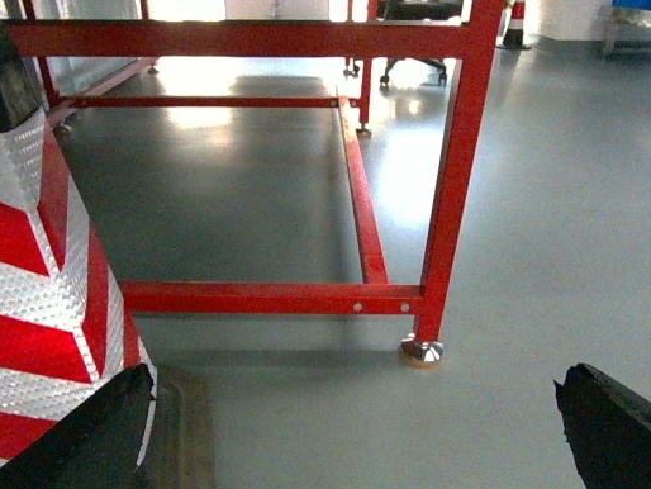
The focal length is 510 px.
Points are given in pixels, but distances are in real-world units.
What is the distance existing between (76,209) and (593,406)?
1.871 feet

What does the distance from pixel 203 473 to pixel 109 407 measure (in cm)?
68.5

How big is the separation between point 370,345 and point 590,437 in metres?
0.886

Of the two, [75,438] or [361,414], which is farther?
[361,414]

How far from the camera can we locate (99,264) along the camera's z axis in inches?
23.71

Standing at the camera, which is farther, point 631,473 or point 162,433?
point 162,433

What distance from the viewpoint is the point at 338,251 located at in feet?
4.124

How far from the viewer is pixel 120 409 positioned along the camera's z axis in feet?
0.263

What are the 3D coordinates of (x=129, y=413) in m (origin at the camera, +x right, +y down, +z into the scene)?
(-0.034, 0.029, 0.084)

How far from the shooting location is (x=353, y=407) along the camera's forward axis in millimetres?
829

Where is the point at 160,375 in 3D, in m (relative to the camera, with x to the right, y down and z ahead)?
(-0.279, 0.222, 0.836)

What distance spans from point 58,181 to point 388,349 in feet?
2.109

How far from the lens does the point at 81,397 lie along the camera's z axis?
0.532 m

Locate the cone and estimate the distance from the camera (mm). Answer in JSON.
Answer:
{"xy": [8, 292], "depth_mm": 472}

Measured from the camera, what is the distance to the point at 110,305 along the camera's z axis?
24.44 inches

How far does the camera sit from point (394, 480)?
712 millimetres

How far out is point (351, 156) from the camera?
1467 millimetres

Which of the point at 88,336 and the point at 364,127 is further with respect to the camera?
the point at 364,127
